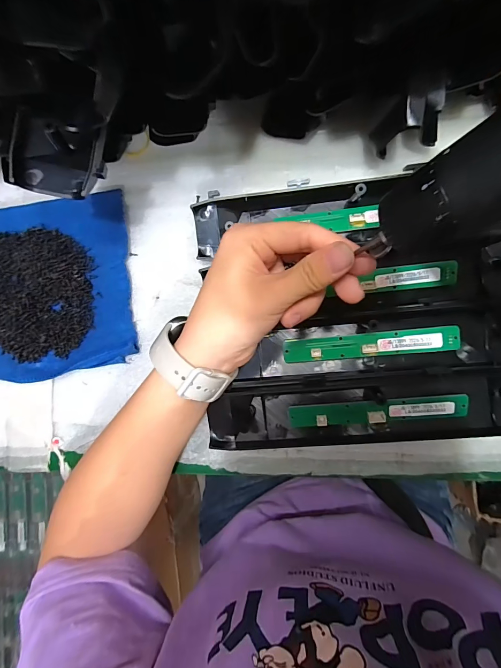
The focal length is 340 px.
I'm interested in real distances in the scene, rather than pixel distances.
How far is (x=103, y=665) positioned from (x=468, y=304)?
353 millimetres

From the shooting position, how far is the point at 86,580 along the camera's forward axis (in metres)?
0.25

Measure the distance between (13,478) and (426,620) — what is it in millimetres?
607

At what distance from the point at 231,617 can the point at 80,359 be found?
0.24m

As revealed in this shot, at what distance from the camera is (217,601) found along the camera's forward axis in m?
0.26

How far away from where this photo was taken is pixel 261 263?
205mm

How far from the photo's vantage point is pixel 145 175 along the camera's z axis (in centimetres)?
32.2

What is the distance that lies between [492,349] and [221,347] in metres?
0.22

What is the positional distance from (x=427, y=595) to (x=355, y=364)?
0.17 m

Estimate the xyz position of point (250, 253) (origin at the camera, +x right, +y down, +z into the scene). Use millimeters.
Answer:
(0, -48, 201)

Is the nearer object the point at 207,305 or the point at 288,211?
the point at 207,305

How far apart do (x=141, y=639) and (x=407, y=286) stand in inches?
12.58

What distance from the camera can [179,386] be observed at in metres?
0.21

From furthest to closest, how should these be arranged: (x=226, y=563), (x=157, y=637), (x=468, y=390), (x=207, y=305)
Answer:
(x=226, y=563) > (x=468, y=390) > (x=157, y=637) > (x=207, y=305)

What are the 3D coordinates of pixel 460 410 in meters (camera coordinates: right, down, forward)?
(0.165, 0.060, 0.266)

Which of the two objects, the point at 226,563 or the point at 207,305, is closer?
the point at 207,305

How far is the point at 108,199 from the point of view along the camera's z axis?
1.057 ft

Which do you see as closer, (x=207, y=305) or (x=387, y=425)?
(x=207, y=305)

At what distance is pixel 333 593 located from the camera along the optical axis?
238 millimetres

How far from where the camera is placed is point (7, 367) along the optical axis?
0.32 meters

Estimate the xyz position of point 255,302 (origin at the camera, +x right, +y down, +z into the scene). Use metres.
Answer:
(0.003, -0.018, 0.194)

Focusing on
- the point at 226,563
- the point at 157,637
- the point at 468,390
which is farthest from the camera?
the point at 226,563

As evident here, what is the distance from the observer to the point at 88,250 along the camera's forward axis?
0.32m
